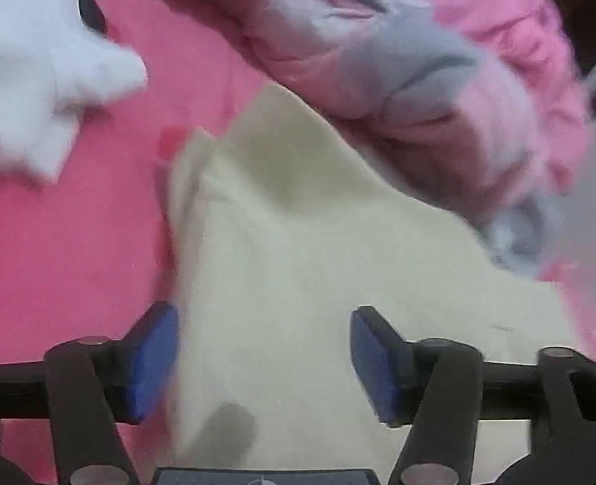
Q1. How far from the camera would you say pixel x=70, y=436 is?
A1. 7.1 cm

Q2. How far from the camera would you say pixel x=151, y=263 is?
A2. 24.1 cm

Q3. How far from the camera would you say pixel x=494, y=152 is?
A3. 49.8 cm

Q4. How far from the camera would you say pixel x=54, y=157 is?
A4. 21.8 cm

